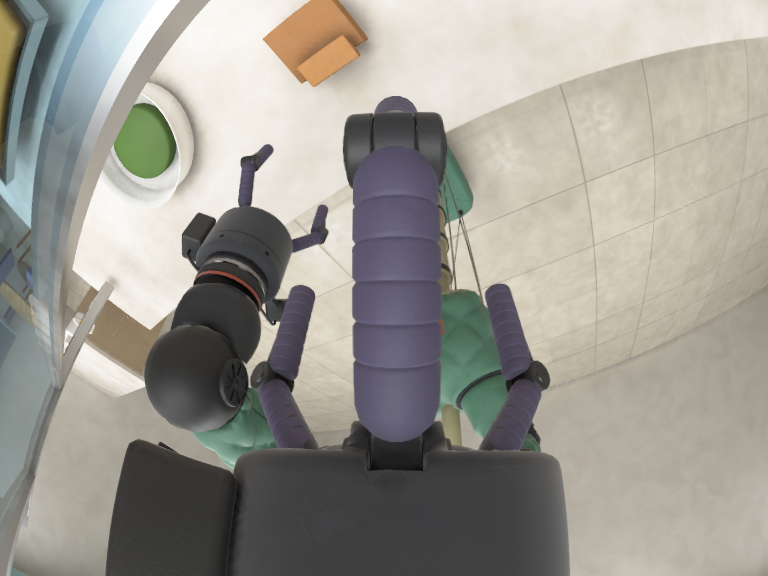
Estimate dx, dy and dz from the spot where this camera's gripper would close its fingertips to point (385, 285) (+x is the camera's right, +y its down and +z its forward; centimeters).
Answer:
(-0.6, 1.8, -9.1)

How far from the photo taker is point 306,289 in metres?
0.15

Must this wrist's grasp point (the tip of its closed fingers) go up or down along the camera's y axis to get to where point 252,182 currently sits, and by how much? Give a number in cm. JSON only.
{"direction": "up", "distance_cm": 8.2}

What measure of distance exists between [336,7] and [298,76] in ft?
0.48

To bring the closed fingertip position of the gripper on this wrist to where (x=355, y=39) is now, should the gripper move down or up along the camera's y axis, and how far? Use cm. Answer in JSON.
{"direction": "up", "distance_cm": 40.2}

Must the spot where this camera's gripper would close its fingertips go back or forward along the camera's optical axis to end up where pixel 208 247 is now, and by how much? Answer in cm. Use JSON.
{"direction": "forward", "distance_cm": 8.9}

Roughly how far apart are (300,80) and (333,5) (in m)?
0.15

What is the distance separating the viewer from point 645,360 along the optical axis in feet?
10.38

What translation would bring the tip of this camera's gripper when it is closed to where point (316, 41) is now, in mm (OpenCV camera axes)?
(-122, -404, 263)

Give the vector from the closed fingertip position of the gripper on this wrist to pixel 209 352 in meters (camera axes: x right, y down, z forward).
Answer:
(-0.115, 0.058, 0.034)

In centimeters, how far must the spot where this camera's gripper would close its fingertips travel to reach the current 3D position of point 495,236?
200.5

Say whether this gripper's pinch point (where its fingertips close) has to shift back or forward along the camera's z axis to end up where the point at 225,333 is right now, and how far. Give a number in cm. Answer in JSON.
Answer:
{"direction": "forward", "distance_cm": 5.9}

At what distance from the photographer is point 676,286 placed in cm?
221.2

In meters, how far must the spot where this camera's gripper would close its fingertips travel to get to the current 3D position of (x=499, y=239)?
2.03

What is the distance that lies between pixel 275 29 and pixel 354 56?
157mm

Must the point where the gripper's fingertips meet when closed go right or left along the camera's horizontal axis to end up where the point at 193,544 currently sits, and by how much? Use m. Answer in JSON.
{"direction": "left", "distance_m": 0.038}

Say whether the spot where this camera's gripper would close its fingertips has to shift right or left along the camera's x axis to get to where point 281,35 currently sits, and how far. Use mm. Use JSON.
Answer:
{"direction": "left", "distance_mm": 184}

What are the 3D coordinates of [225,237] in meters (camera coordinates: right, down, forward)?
(-0.127, -0.040, 0.220)

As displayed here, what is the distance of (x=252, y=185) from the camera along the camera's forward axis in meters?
0.26

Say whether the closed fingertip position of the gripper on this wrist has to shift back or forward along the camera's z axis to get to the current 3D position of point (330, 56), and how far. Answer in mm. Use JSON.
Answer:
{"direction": "forward", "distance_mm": 267}
